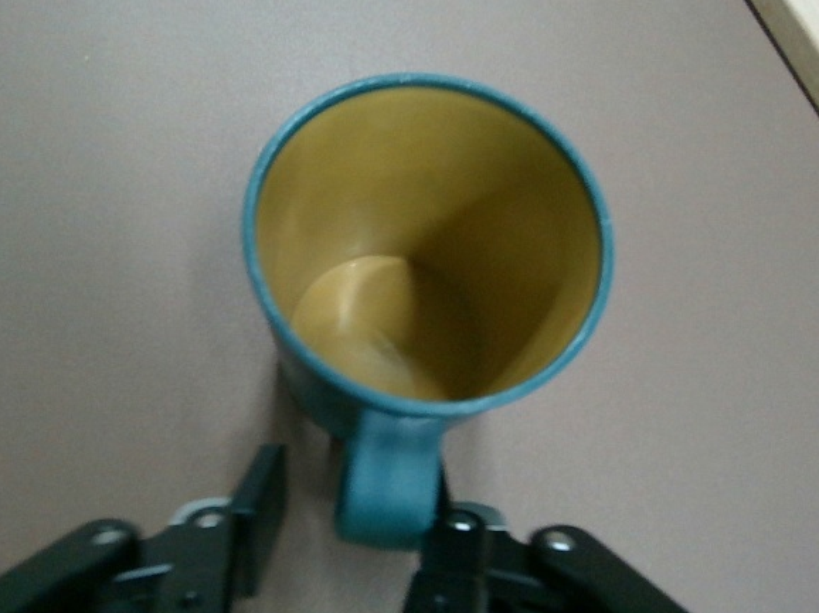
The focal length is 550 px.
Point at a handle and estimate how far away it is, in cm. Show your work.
Position in the image: (390, 474)
Endpoints: (344, 474), (438, 487)
Span in pixels = sqrt((438 - 344)**2 + (487 - 474)**2) = 95 px
True span ~ 1.9 cm
Distance from the camera = focal length * true span / span in pixels = 550 * 1.9 / 95 = 11.0 cm
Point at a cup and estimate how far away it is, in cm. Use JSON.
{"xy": [428, 239], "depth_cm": 20.2}
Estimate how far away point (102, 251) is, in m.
0.208
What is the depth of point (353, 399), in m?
0.110
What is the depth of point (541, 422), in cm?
20.3
